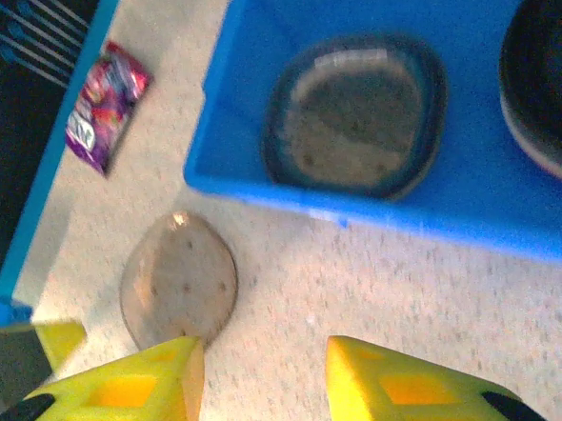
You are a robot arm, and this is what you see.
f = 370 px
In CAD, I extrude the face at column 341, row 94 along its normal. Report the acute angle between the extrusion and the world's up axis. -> 19°
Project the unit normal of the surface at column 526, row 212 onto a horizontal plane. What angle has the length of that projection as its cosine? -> 89°
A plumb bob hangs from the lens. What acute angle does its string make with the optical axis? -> 31°
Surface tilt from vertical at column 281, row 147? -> 54°
